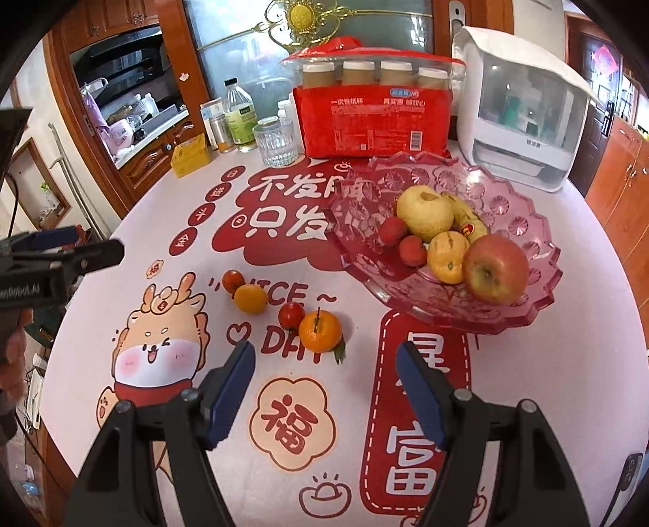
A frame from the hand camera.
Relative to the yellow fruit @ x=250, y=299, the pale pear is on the right in the image.
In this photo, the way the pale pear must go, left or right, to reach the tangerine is left.
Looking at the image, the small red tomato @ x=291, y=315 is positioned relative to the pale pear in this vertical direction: down.
